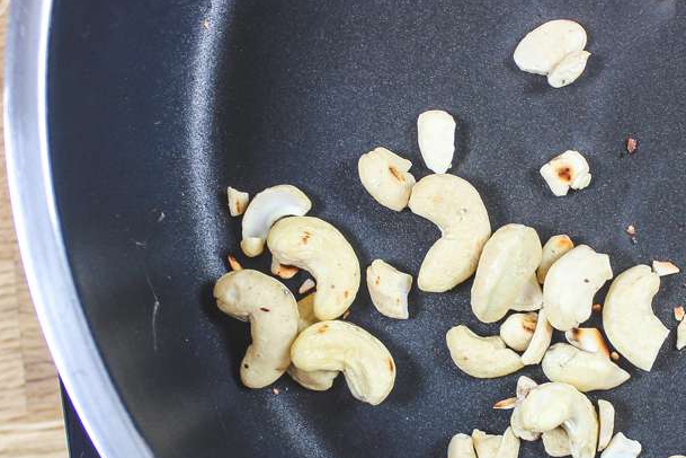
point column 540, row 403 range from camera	0.336m
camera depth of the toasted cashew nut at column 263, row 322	0.334m
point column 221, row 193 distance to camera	0.356m
